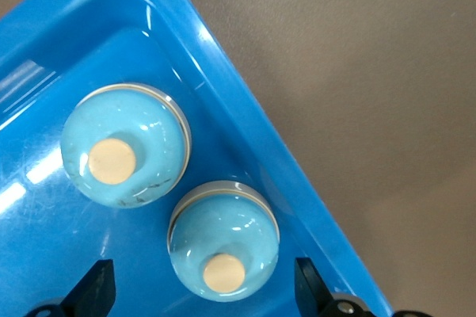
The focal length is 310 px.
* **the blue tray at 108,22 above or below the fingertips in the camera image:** above
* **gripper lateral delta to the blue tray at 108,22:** 4.2 cm left
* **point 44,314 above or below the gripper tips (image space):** below
